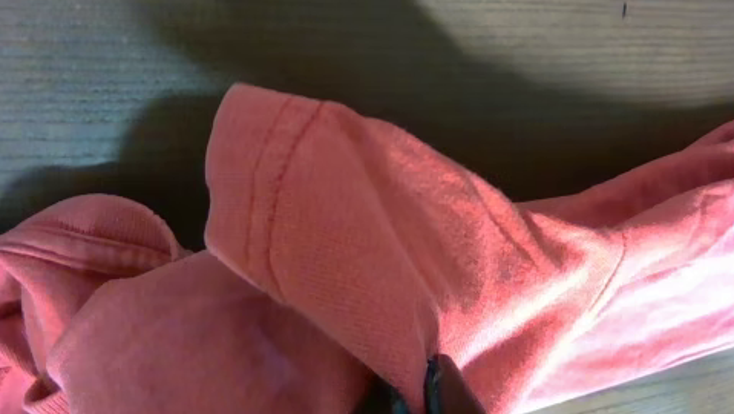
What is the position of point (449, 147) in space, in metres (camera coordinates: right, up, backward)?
(0.035, 0.025, -0.206)

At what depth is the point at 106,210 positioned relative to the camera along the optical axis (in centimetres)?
15.5

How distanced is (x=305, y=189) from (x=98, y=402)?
6.9 centimetres

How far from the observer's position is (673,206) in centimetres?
22.1

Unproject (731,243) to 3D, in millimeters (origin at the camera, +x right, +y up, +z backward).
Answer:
(190, -19, -240)

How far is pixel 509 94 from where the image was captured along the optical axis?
203 millimetres

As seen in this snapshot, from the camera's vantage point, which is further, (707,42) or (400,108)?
(707,42)

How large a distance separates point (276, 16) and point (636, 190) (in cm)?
17.6

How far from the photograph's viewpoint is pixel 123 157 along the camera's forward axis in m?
0.176

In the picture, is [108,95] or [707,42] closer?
[108,95]

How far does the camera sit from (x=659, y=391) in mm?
308

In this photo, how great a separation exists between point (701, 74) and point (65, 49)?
26.2cm

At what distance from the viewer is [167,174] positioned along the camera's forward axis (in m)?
0.182

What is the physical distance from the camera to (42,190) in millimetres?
174

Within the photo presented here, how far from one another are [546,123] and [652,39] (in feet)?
0.204

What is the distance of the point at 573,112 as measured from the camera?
0.703 feet

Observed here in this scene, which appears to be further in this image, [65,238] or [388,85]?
[388,85]

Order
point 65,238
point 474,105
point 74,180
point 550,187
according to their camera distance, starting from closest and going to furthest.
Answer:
point 65,238 < point 74,180 < point 474,105 < point 550,187

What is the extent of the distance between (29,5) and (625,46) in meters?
0.220

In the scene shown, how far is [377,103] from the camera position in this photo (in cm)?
19.1

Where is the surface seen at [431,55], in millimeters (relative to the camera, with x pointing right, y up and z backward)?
(25, 58, -189)

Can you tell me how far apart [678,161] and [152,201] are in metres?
0.233

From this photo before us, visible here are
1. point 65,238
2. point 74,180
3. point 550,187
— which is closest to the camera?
point 65,238
